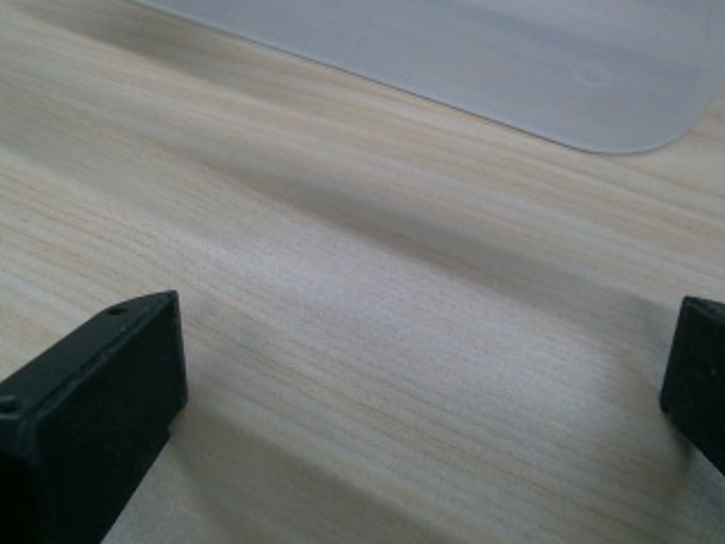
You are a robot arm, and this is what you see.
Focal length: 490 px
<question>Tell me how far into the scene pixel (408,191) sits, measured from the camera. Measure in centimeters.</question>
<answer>Looks like 12.4 centimeters.</answer>
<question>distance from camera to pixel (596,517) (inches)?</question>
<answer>That's 3.6 inches.</answer>
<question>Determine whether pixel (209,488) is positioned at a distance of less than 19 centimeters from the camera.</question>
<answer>Yes.</answer>
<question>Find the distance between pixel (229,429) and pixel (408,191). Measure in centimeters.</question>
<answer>About 6.9 centimeters apart.</answer>
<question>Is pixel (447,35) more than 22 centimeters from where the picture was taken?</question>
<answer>No.</answer>
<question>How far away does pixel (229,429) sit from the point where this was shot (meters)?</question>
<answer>The depth is 0.099 meters.</answer>
